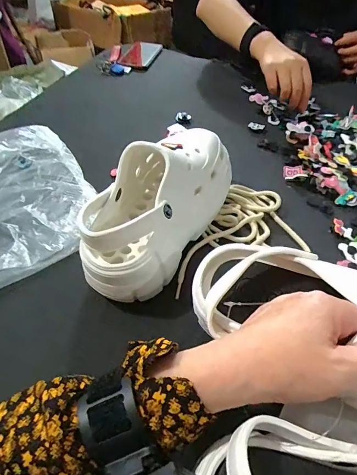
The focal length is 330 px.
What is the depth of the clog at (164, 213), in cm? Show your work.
Edges: (211, 131), (98, 293)
Real size across the view ≈ 22.9 cm
Apparent size = √((211 - 98)² + (293 - 131)²) = 198 px
Depth = focal length × real size / apparent size = 330 × 22.9 / 198 = 38.2 cm
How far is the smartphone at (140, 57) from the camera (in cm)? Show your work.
Edges: (117, 62), (162, 46)
Real size across the view ≈ 11.6 cm
Apparent size = √((162 - 117)² + (62 - 46)²) = 48 px
Depth = focal length × real size / apparent size = 330 × 11.6 / 48 = 79.8 cm
